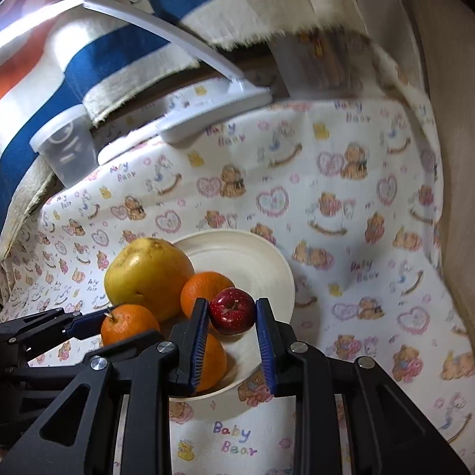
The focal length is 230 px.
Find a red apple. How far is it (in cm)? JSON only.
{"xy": [232, 309], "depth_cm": 11.1}
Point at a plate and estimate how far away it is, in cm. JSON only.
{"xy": [257, 268], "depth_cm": 23.2}
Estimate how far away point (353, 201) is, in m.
0.197
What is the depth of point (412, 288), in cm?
17.7
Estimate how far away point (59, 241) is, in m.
0.334
